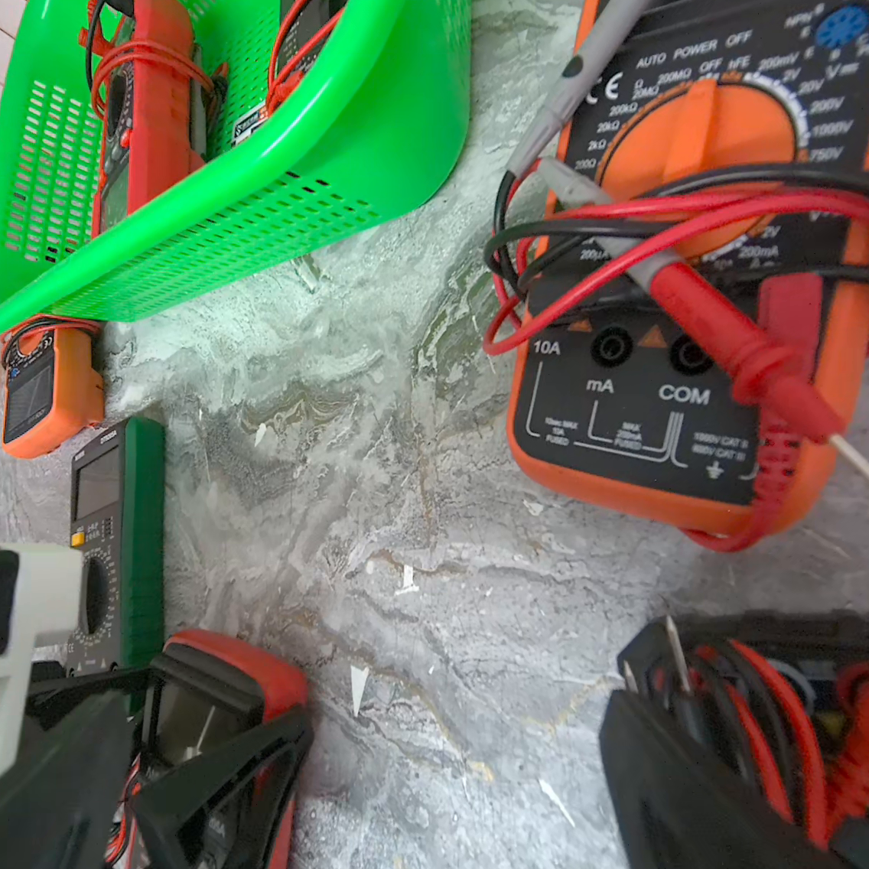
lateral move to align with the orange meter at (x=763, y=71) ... 9.3 centimeters right
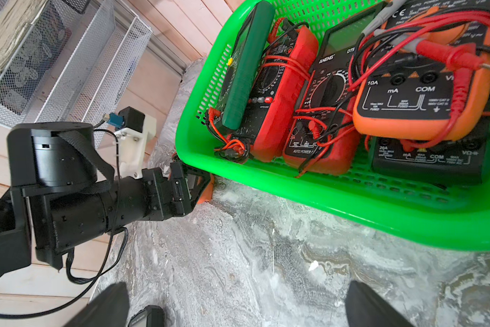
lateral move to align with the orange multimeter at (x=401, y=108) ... 11.7 centimeters right
